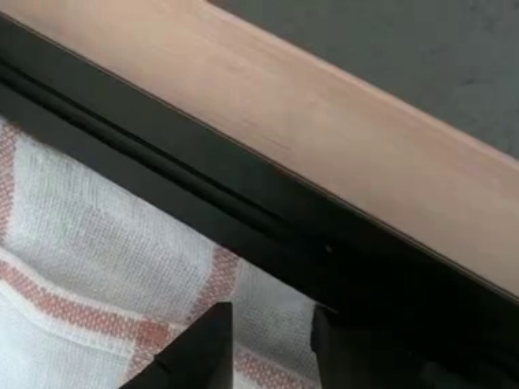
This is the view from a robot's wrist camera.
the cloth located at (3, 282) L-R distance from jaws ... 7 centimeters left
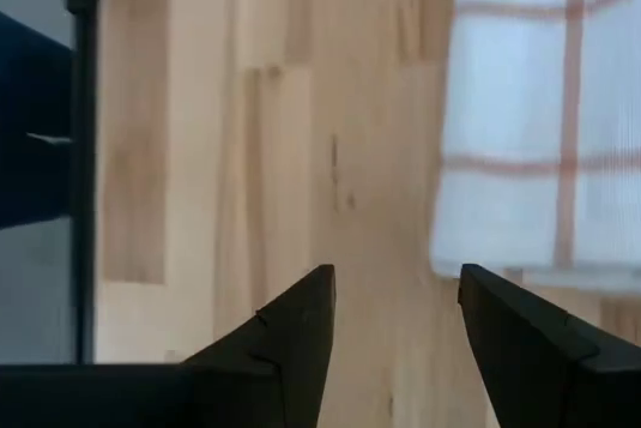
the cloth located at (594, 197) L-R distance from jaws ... 9 centimeters right
